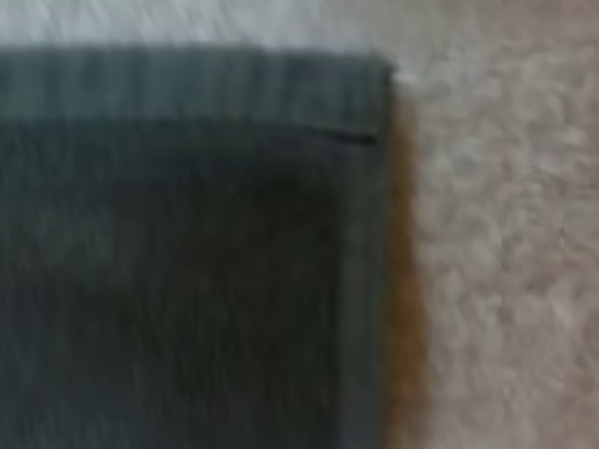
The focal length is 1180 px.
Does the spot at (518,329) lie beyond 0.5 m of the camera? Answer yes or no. no
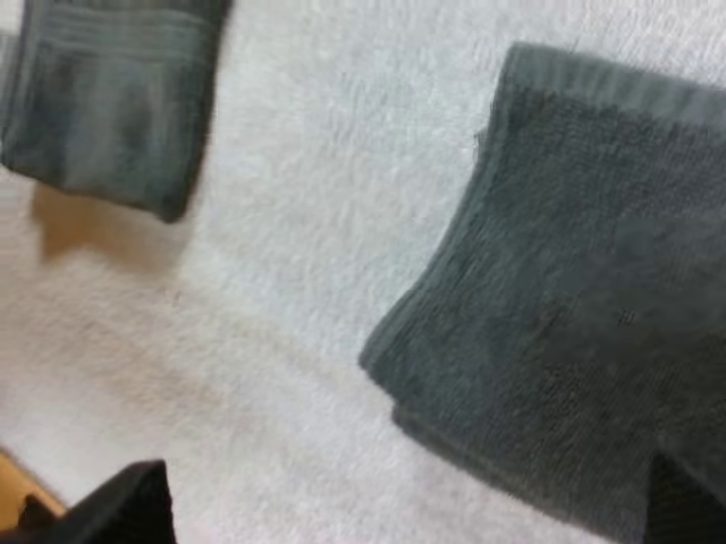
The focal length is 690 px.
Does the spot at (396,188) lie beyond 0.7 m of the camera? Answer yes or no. no
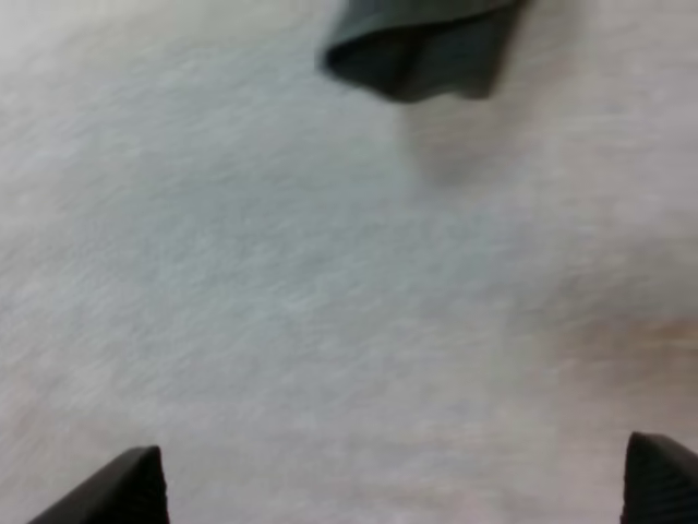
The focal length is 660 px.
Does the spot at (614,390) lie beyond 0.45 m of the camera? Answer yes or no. no
